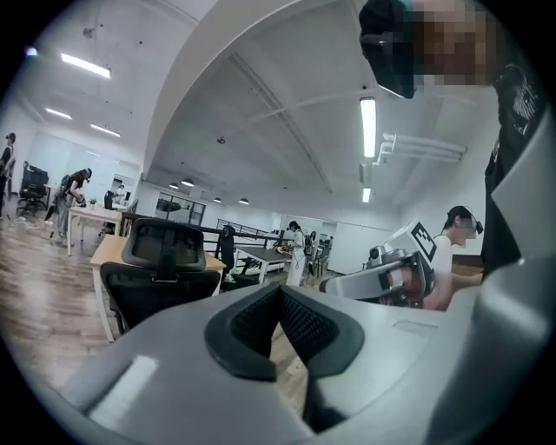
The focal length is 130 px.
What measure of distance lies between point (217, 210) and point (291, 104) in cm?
614.3

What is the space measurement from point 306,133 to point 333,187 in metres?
3.076

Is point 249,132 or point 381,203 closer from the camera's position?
point 249,132

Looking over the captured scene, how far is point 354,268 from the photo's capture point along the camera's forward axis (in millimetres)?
4642

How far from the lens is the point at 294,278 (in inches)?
104.90

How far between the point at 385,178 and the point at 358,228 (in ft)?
7.911

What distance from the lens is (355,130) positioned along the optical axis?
2095 millimetres

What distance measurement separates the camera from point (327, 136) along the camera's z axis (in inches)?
99.57

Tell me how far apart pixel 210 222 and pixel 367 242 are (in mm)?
7637

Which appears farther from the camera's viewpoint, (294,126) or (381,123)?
(294,126)

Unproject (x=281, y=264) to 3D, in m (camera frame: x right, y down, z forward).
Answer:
(0.098, 1.389, 4.044)

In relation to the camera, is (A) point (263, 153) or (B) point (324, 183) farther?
(B) point (324, 183)

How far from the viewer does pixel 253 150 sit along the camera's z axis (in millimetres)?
3804

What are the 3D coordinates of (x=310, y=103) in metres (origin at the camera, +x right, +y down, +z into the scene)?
(0.557, -2.009, 1.758)

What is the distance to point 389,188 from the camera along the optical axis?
11.095ft

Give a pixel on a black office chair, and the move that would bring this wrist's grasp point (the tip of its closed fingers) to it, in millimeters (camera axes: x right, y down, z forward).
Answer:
(162,279), offset (-431, 160, 251)

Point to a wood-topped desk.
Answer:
(104, 253)

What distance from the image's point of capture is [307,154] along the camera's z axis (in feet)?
10.529

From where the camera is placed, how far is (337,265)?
501.3 cm
